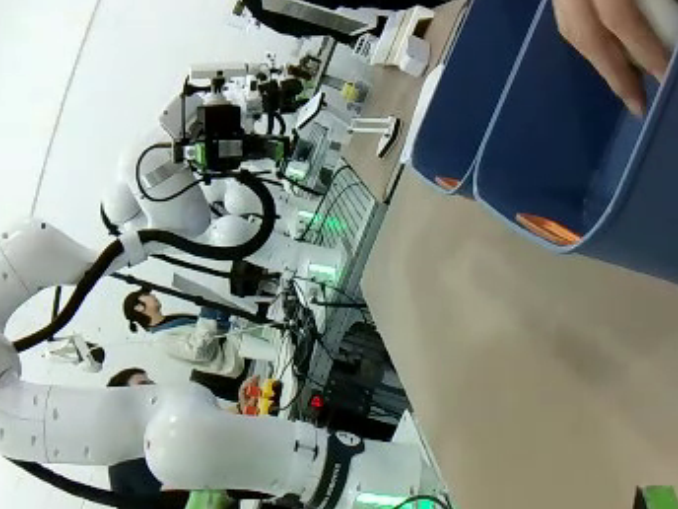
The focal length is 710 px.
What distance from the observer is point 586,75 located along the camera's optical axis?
18.44 inches

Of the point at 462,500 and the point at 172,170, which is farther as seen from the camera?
the point at 172,170

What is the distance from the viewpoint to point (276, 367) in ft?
8.06

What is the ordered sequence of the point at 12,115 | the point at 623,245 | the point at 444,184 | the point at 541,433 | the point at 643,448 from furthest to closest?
1. the point at 12,115
2. the point at 444,184
3. the point at 541,433
4. the point at 643,448
5. the point at 623,245

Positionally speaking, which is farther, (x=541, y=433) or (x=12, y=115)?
(x=12, y=115)

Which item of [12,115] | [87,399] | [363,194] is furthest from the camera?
[12,115]

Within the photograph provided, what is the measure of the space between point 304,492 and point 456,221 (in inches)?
17.12

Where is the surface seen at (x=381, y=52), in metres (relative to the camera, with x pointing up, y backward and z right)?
(0.745, -2.557, 0.146)

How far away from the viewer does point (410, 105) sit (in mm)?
2039

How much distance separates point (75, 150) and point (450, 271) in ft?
15.03

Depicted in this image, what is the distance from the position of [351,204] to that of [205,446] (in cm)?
156.0

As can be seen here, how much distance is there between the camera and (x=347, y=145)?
2.67 meters

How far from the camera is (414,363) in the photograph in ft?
2.50

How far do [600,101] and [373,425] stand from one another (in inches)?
78.87

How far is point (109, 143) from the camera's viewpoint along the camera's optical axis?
489.5cm

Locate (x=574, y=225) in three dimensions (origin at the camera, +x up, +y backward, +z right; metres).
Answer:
(0.021, -0.476, 0.163)

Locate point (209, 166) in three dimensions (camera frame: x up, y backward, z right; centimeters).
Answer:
(11.8, -94.5, -17.4)

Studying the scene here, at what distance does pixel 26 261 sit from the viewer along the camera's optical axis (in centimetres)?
91.3

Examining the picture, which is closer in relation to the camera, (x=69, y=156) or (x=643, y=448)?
(x=643, y=448)

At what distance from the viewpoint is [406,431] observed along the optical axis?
3.573ft

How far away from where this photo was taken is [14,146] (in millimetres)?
4621

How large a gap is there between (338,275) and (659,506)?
1.99 meters

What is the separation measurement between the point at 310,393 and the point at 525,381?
1.76m
